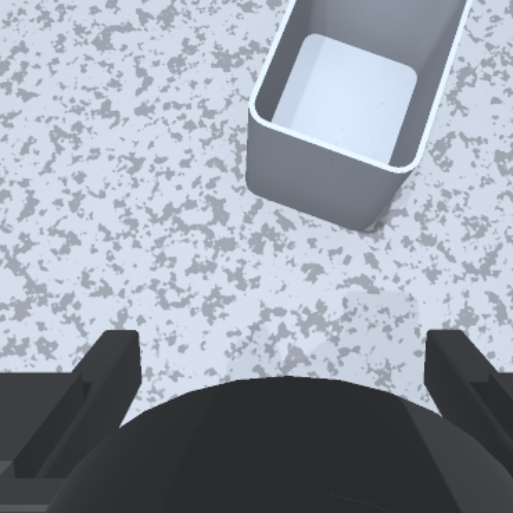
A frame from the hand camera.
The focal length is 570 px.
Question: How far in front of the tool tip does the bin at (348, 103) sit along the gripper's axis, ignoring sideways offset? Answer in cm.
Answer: 23.9 cm

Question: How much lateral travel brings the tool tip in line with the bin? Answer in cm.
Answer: Right 4.3 cm

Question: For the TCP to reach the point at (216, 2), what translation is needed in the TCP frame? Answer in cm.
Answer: Left 4.0 cm; up 12.7 cm; forward 26.9 cm

